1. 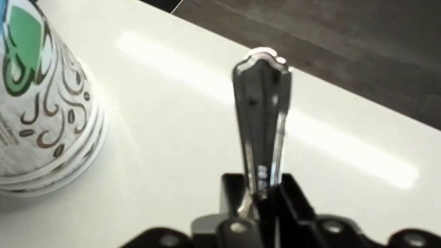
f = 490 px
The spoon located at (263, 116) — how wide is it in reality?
1.6 cm
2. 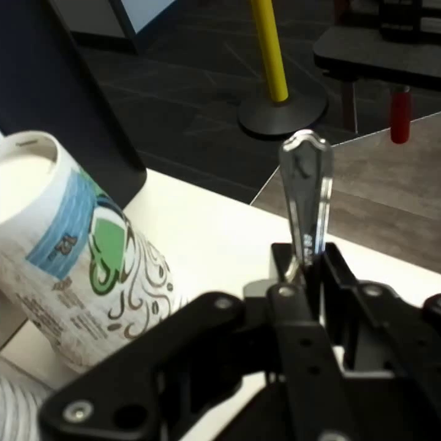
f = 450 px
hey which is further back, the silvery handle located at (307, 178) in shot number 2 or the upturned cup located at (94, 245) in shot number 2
the upturned cup
